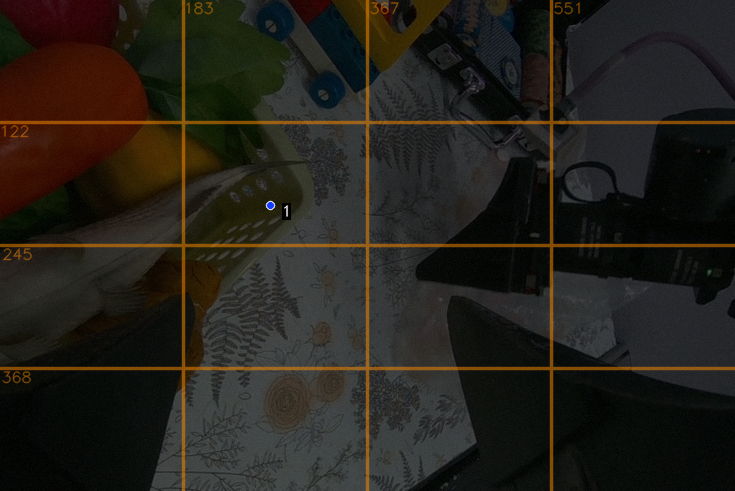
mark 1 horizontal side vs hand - Left
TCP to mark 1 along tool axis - 10.9 cm
